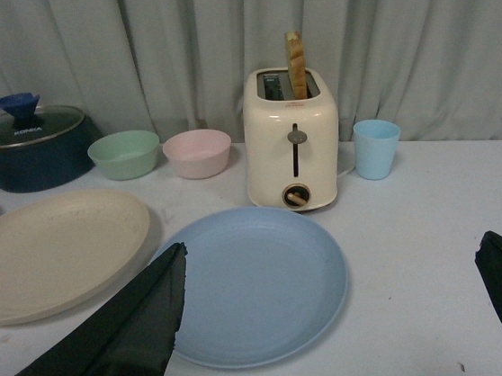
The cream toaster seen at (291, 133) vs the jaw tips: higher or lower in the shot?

Higher.

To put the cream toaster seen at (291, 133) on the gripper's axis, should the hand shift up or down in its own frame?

Down.

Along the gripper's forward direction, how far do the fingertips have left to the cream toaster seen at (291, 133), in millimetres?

336 millimetres.

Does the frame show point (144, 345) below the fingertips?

Yes.

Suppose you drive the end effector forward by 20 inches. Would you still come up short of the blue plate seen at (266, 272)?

No.

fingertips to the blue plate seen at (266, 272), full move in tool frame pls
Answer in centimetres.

3.5 centimetres to the left, then 26.0 centimetres down, then 23.4 centimetres forward.

